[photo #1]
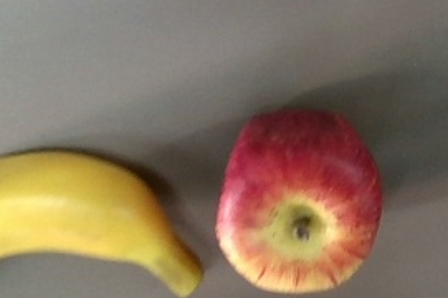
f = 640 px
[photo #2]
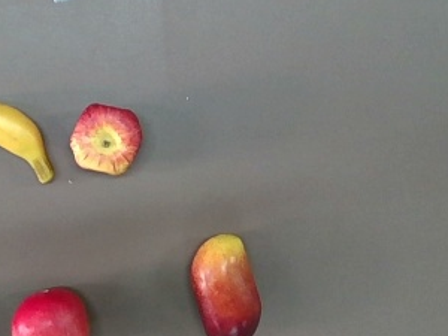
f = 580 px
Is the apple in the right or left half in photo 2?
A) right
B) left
B
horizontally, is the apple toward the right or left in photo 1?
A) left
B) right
B
